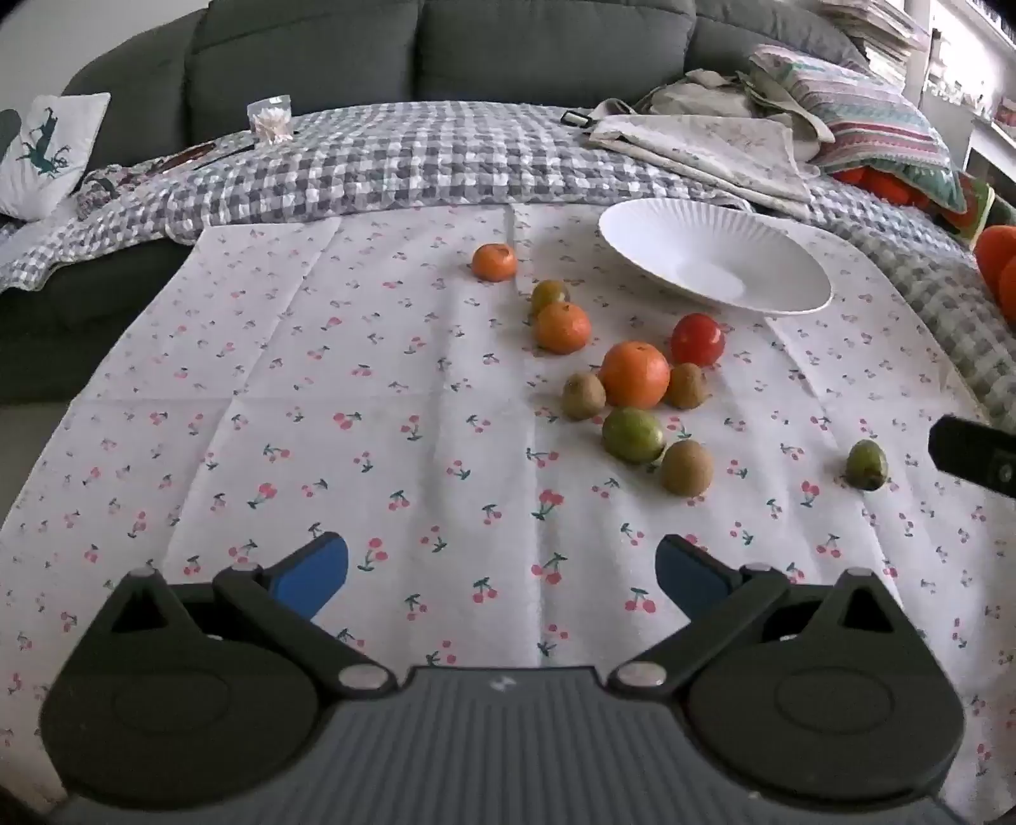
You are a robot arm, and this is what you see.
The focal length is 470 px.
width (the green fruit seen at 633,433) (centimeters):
3.3
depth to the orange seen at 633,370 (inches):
10.4
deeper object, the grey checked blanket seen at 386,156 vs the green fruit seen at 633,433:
grey checked blanket
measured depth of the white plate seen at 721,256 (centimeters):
41.2
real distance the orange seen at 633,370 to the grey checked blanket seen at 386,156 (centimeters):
42.6
